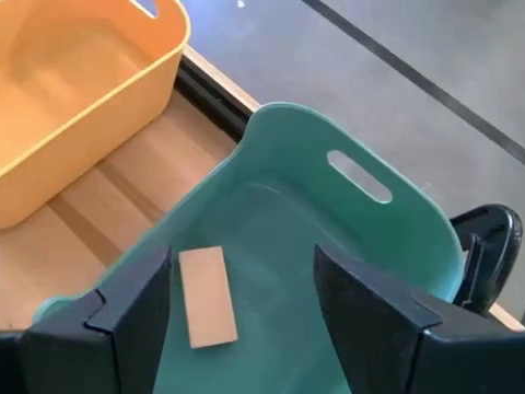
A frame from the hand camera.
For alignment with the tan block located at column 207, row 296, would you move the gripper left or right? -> left
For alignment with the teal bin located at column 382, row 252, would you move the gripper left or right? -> right
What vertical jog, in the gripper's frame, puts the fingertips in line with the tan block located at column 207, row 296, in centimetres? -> down: 8.1 centimetres
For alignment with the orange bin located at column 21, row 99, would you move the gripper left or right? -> left
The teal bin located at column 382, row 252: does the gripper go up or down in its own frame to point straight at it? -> down
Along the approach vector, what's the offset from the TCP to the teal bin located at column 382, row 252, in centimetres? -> roughly 11.5 centimetres
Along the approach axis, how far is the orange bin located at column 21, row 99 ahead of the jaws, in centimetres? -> roughly 19.6 centimetres
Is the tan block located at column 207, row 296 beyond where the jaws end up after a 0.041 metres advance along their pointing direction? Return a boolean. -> true
